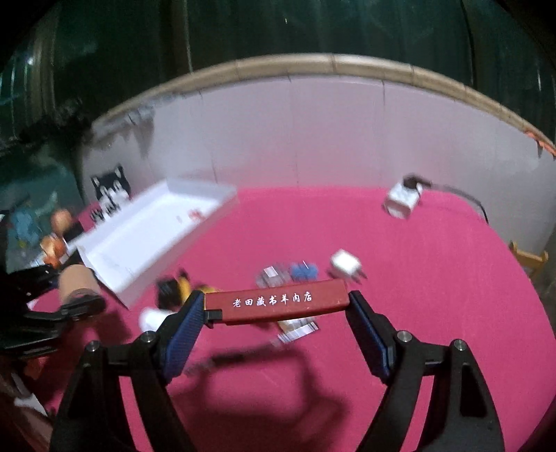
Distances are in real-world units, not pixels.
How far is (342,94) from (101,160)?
27.96 inches

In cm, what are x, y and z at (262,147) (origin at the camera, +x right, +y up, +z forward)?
(-3.0, 19.2, 44.0)

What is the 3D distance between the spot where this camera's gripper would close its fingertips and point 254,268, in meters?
0.17

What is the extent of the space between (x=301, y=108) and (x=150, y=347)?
44.8cm

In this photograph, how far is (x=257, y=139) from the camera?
1.413ft

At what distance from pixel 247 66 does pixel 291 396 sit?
1.823ft

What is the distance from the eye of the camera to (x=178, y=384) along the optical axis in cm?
16.5

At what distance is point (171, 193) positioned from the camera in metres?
0.53

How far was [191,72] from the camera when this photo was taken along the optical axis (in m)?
0.43

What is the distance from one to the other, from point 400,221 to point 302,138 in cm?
25.8

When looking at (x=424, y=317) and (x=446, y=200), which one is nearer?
(x=424, y=317)

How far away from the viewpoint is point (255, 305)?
10.7 centimetres

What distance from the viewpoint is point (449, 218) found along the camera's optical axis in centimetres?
32.8

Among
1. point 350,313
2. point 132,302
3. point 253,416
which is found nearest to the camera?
point 350,313

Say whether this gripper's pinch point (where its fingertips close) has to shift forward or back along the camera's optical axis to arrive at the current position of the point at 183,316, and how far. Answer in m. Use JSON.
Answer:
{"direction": "back", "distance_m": 0.048}

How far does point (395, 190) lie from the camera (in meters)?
0.38

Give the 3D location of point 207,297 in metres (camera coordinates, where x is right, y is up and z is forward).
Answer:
(-0.037, -0.034, 0.108)

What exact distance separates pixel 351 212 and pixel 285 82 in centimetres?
29.3

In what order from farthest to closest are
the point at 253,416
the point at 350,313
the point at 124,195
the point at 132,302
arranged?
the point at 124,195 > the point at 132,302 > the point at 253,416 > the point at 350,313

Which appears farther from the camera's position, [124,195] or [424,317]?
[124,195]

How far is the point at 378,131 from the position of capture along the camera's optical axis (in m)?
0.38

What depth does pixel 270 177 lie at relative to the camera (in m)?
0.48

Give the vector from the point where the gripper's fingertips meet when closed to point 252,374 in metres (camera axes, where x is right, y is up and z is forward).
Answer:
(-0.024, -0.099, 0.047)

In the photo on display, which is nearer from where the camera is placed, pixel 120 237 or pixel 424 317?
pixel 424 317

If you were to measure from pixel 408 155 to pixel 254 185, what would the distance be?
373 mm

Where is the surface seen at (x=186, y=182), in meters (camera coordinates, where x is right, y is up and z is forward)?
(-0.223, 0.132, 0.487)

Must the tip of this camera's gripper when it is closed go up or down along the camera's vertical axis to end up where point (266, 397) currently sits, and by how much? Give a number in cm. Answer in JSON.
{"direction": "down", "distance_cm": 11.3}
